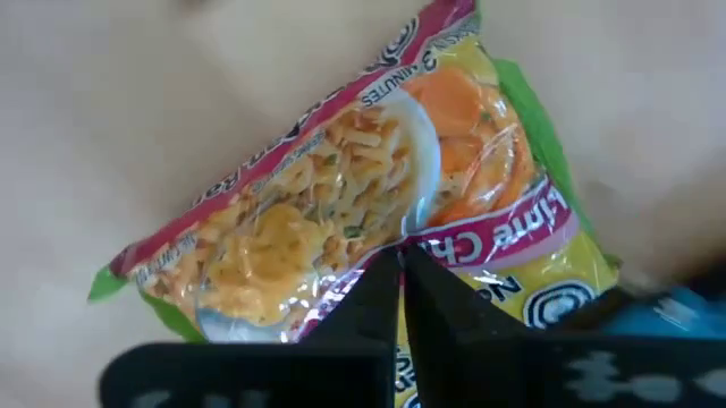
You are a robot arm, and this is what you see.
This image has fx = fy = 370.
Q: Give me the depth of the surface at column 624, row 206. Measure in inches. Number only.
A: 5.3
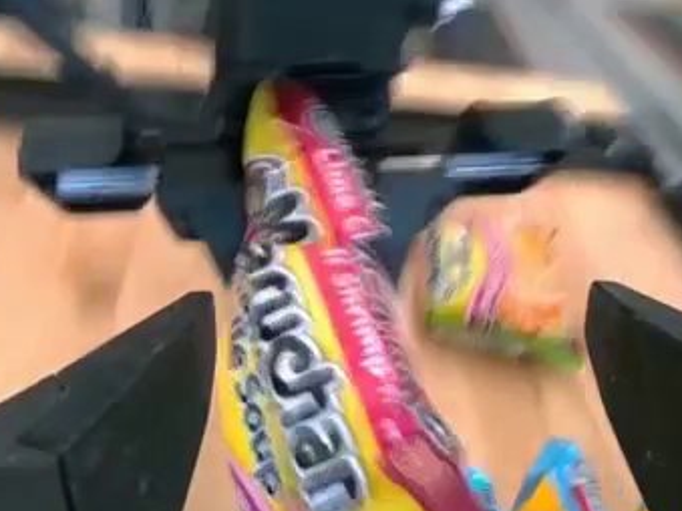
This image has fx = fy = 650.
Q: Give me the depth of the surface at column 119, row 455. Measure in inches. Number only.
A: 2.8
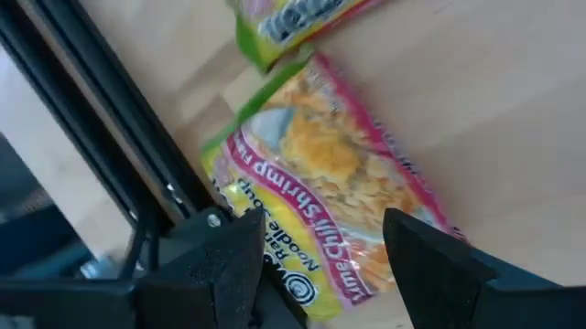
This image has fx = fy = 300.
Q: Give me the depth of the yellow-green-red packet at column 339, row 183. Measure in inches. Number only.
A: 5.5
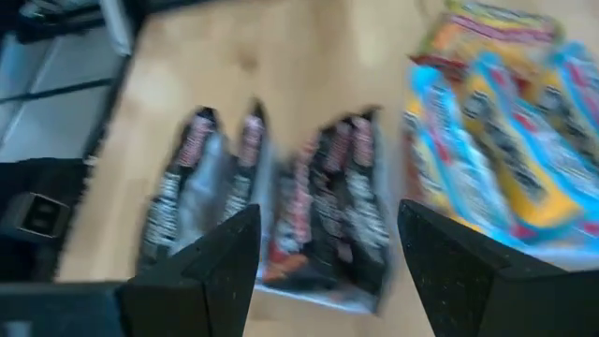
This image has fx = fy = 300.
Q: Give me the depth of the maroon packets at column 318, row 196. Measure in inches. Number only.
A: 8.2
